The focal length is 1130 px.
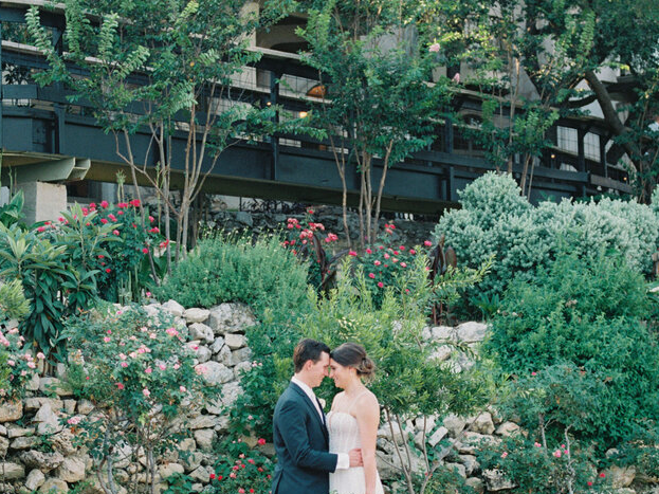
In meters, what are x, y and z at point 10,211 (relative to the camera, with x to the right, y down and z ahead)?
(-3.52, -0.39, 12.52)

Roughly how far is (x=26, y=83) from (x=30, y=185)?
4.10ft

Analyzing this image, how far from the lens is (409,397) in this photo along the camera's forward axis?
9.07 metres

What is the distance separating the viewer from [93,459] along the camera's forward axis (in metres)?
9.50

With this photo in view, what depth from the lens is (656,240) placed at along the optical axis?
47.3 ft

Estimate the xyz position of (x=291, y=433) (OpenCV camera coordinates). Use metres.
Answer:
(-0.21, 1.02, 6.17)

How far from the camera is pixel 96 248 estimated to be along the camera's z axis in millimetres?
11109

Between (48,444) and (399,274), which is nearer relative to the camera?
(48,444)

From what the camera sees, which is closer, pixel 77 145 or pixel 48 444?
pixel 48 444

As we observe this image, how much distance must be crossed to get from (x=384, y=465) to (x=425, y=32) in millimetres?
7745

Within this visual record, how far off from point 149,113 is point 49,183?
190cm

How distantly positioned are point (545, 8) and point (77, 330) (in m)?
11.5

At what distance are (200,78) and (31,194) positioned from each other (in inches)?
107

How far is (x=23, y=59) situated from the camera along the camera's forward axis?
45.9ft

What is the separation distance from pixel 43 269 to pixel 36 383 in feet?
3.65

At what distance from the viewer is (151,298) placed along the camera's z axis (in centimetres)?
1111

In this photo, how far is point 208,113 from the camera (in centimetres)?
1345

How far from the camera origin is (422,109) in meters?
15.2

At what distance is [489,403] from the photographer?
9.93 m

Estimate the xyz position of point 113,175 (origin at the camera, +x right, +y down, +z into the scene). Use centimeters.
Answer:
(-283, -94, 1492)

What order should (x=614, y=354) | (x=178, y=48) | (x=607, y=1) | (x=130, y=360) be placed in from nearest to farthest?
(x=130, y=360)
(x=614, y=354)
(x=178, y=48)
(x=607, y=1)

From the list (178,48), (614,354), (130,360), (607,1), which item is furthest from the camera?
(607,1)
